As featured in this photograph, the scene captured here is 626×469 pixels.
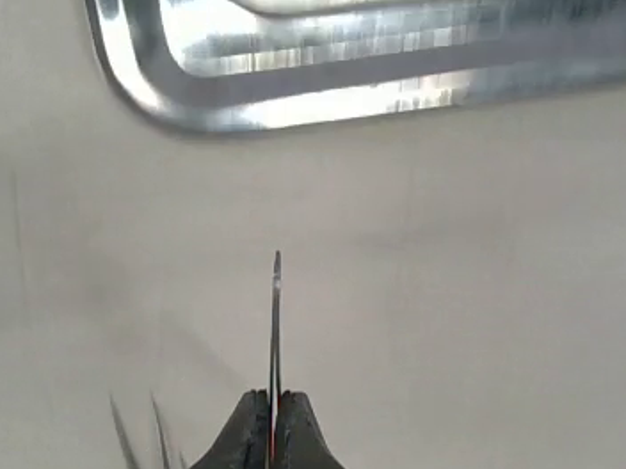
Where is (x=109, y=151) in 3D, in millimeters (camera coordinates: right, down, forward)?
(-69, -28, 239)

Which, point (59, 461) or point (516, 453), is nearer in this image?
point (59, 461)

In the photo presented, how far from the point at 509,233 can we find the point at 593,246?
0.113ft

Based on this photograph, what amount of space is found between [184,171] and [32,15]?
68 millimetres

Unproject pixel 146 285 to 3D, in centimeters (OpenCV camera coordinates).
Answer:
(-6.0, 1.8, 24.9)

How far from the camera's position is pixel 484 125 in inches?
9.88

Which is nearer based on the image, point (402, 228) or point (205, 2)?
point (205, 2)

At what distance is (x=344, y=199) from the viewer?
251mm

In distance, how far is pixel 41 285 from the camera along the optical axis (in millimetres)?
245

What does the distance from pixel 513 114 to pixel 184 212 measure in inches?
4.81

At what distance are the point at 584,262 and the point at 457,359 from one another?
61 mm

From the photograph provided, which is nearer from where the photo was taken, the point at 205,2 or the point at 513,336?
the point at 205,2

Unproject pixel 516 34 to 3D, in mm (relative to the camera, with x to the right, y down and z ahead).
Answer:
(71, -69, 246)

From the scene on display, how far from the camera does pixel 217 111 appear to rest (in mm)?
240

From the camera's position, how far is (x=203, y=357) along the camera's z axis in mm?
256

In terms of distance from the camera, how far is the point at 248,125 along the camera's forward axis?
0.242 metres

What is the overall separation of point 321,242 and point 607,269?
0.113 metres

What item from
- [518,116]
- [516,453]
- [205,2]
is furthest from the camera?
[516,453]

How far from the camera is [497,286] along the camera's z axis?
0.864ft

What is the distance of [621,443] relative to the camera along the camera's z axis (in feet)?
0.930

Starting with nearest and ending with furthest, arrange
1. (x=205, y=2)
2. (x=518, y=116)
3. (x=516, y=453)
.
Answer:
(x=205, y=2) → (x=518, y=116) → (x=516, y=453)

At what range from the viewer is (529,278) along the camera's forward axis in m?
0.264

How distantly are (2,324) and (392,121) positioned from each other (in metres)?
0.156
